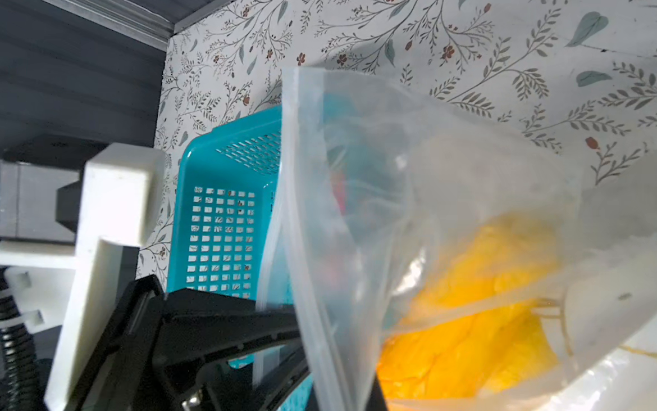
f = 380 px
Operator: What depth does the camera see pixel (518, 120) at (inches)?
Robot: 12.1 inches
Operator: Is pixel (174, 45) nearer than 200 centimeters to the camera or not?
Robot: Yes
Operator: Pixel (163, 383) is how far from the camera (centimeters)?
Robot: 15.9 centimeters
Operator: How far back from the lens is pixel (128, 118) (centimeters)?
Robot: 75.7 centimeters
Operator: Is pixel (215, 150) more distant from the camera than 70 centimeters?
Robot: No
